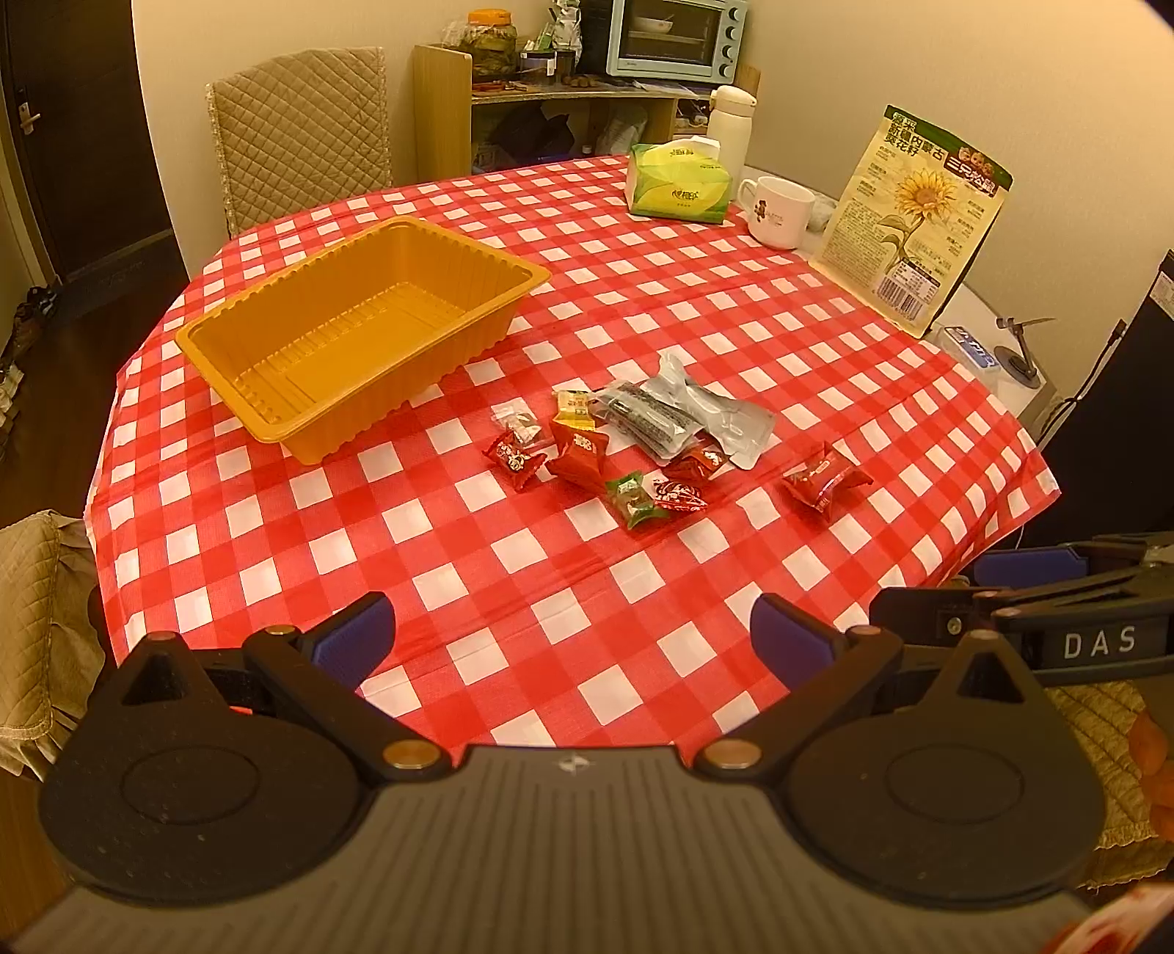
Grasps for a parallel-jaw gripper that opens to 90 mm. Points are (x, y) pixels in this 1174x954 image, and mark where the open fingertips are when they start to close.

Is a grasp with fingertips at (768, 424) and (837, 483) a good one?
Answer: No

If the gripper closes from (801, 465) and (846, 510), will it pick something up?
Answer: Yes

